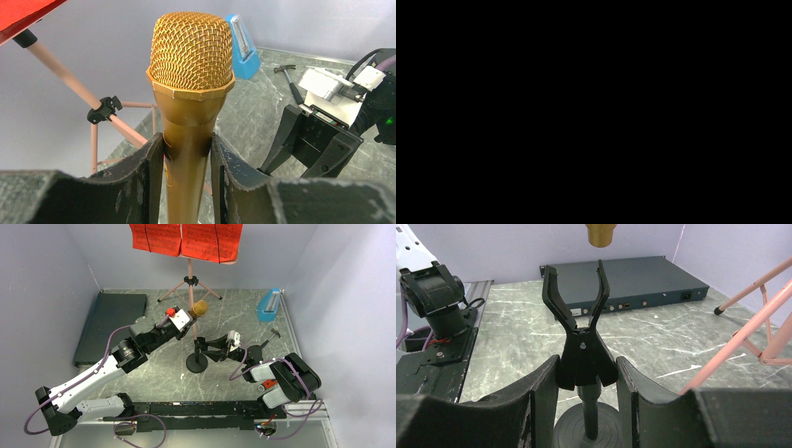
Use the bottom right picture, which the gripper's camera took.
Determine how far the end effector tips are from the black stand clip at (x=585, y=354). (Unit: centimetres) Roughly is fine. 3
